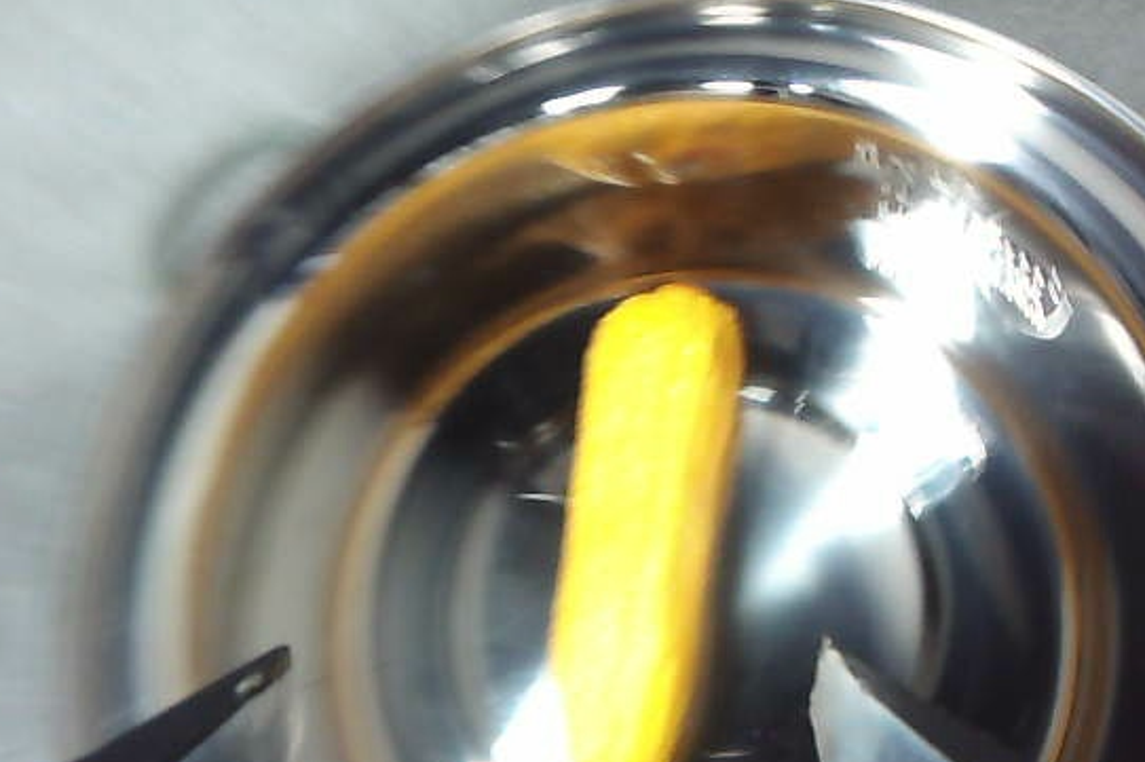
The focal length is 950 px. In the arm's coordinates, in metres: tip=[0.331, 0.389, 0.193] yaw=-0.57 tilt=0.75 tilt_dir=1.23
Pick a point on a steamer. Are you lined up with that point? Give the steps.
Steamer: at (1112, 260)
Going straight down, the gripper lands at: (633, 733)
Gap right in the picture ~ 0.100 m
Gap up in the picture ~ 0.084 m
Picture right, in the arm's axes = (cos(yaw), sin(yaw)) = (cos(-0.57), sin(-0.57)) = (0.842, -0.540)
Picture up, in the arm's axes = (-sin(yaw), cos(yaw)) = (0.540, 0.842)
Move = gap right * picture right + gap up * picture up = 0.100 * (0.842, -0.540) + 0.084 * (0.540, 0.842) = (0.130, 0.017) m
Goal = tip + move = (0.331, 0.389) + (0.130, 0.017) = (0.461, 0.406) m
Distance to move = sqrt(0.130**2 + 0.017**2) = 0.131 m
Lined up (within 0.02 m)? 0.131 >= 0.02, so no
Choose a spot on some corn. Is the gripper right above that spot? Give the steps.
Corn: at (651, 532)
Going straight down, the gripper lands at: (633, 733)
Gap right in the picture ~ 0.006 m
Gap up in the picture ~ 0.046 m
Picture right, in the arm's axes = (cos(yaw), sin(yaw)) = (cos(-0.57), sin(-0.57)) = (0.842, -0.540)
Picture up, in the arm's axes = (-sin(yaw), cos(yaw)) = (0.540, 0.842)
Move = gap right * picture right + gap up * picture up = 0.006 * (0.842, -0.540) + 0.046 * (0.540, 0.842) = (0.030, 0.035) m
Goal = tip + move = (0.331, 0.389) + (0.030, 0.035) = (0.361, 0.424) m
Distance to move = sqrt(0.030**2 + 0.035**2) = 0.046 m
Lined up (within 0.02 m)? 0.046 >= 0.02, so no
